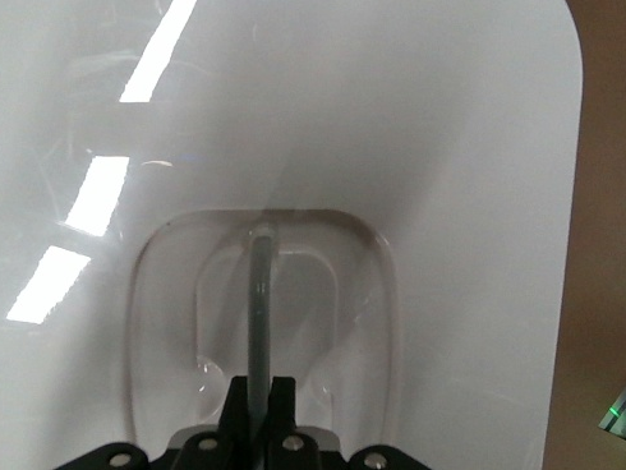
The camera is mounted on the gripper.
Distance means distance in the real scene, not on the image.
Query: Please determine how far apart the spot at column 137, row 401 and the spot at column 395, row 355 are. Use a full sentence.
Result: The straight-line distance between the spot at column 137, row 401 and the spot at column 395, row 355 is 0.109 m.
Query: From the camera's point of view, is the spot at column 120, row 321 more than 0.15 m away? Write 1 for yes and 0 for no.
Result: 1
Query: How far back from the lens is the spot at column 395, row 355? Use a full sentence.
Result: From the viewpoint of this photo, the spot at column 395, row 355 is 0.216 m away.
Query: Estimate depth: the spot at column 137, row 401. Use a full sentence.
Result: Looking through the camera, the spot at column 137, row 401 is about 0.199 m away.
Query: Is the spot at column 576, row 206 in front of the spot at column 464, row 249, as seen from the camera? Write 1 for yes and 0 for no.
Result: 0
